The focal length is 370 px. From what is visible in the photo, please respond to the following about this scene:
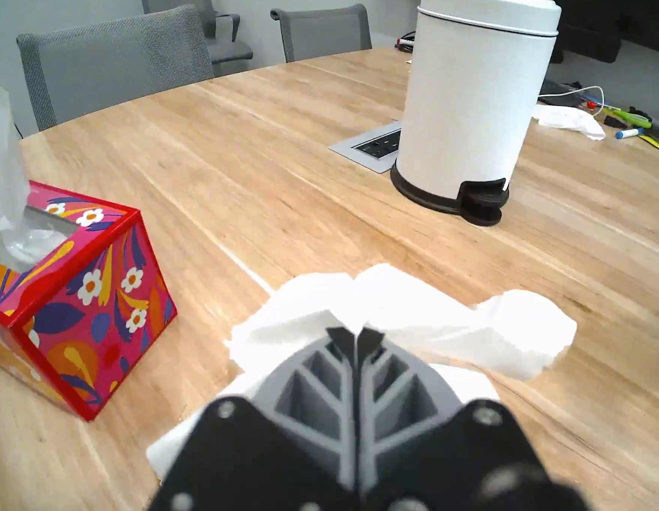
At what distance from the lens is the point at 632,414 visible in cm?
26.9

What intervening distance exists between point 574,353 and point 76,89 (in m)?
1.051

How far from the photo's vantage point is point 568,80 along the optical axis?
3.520 ft

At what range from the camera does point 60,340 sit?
224 millimetres

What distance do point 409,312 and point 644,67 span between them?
1.328 meters

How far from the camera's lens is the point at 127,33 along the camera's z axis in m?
0.790

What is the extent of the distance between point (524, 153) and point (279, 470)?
0.734 metres

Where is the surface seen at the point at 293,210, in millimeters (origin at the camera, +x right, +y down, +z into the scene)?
(-47, -58, 477)

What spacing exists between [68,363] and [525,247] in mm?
475

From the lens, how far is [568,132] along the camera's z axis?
74.7 cm

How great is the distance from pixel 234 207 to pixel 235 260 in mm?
105

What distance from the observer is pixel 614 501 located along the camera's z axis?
218 mm

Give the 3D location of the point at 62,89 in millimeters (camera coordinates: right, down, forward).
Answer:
(-614, -372, 751)

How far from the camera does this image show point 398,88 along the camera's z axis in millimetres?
902

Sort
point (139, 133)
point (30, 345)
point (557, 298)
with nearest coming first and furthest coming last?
point (30, 345) < point (557, 298) < point (139, 133)

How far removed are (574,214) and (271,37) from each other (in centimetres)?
209.5

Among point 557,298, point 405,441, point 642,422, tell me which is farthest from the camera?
point 557,298

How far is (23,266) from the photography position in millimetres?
220

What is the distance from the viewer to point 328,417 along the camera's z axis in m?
0.081

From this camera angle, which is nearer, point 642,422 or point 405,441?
point 405,441

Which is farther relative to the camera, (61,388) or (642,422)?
(642,422)

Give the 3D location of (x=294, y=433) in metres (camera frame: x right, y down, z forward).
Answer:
(-0.007, 0.036, 0.073)

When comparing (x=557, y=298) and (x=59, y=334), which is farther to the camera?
(x=557, y=298)
